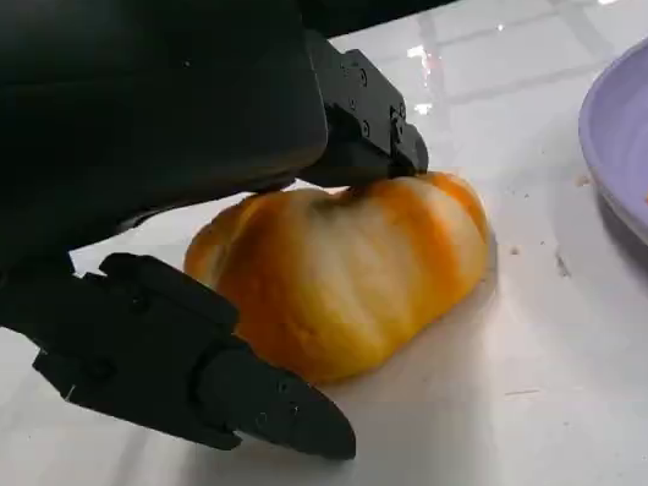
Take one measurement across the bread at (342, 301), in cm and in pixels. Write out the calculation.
Actual size ≈ 5.3 cm
Edges: (329, 194), (351, 375)
Size in pixels = √((351 − 329)² + (375 − 194)²) = 182 px
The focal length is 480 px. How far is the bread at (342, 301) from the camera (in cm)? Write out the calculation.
Depth = focal length × actual size ÷ size in pixels = 480 × 5.3 ÷ 182 = 14.0 cm
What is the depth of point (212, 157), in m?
0.069
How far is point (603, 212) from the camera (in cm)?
17.0
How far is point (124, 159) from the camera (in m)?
0.061
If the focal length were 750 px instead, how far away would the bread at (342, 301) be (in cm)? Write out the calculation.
Depth = focal length × actual size ÷ size in pixels = 750 × 5.3 ÷ 182 = 21.8 cm
